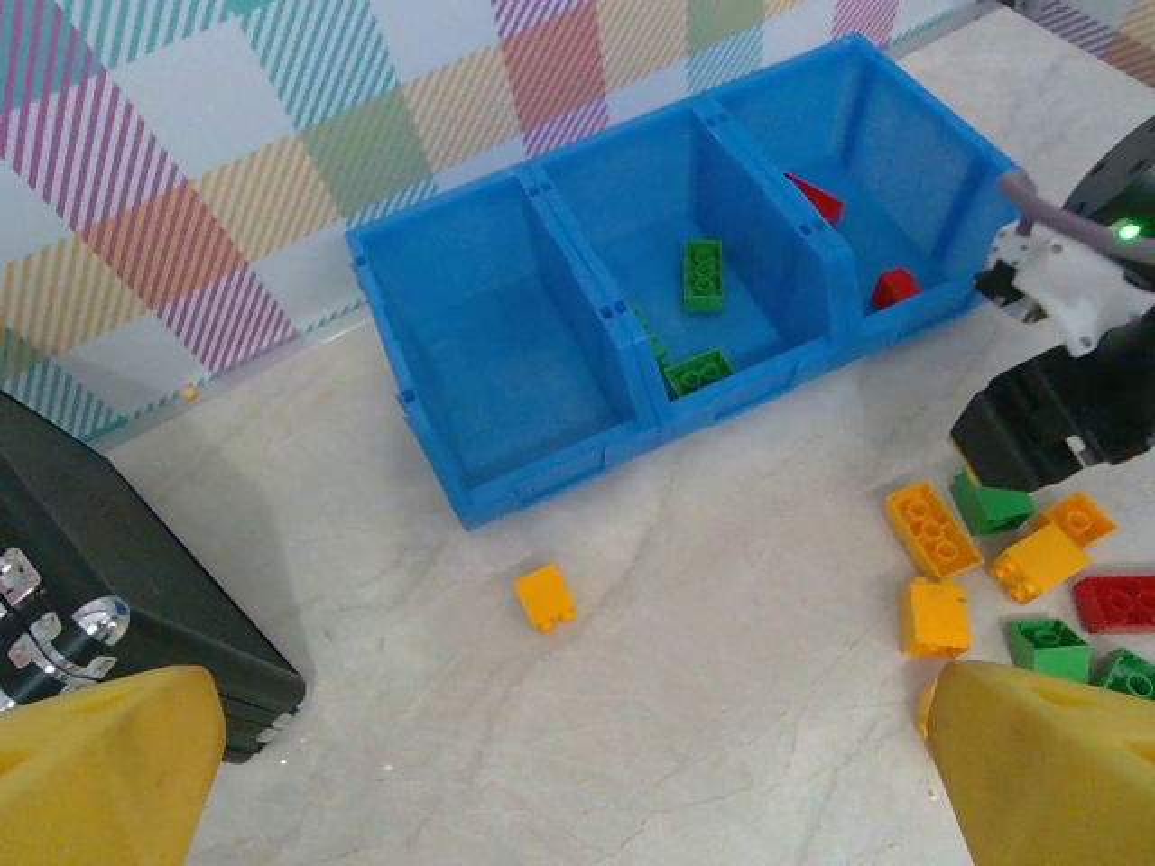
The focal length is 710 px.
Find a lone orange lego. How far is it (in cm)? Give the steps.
Location: (545, 596)
Edge pixels: (532, 571), (559, 624)
Apparent size = sqrt((559 - 532)**2 + (624 - 571)**2) = 59 px
Physical size ~ 4.1 cm
Depth = focal length * physical size / apparent size = 710 * 4.1 / 59 = 49.3 cm
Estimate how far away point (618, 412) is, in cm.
55.1
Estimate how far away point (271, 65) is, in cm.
49.3
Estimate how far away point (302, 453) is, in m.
0.59
